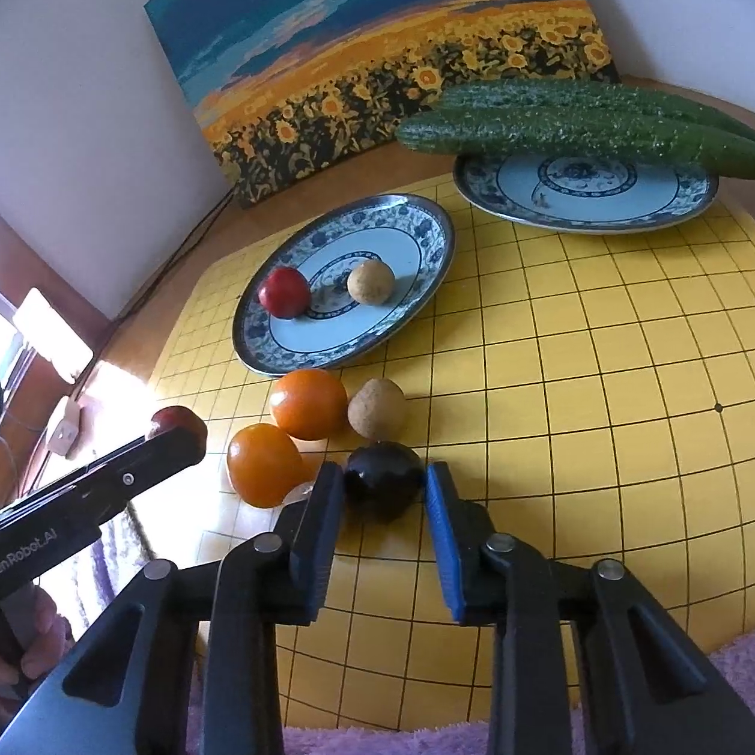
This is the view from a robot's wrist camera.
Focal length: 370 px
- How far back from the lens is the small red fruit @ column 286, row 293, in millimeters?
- I'd estimate 200 mm.
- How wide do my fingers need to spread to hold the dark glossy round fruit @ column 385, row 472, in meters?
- I'd say 0.026 m.
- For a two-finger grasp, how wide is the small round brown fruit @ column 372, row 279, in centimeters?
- Roughly 2.4 cm.
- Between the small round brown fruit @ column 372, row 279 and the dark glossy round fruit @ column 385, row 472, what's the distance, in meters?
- ~0.099 m
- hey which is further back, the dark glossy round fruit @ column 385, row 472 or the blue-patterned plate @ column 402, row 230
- The blue-patterned plate, I'd say.
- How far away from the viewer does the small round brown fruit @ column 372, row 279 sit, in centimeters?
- Maybe 17.6 cm.
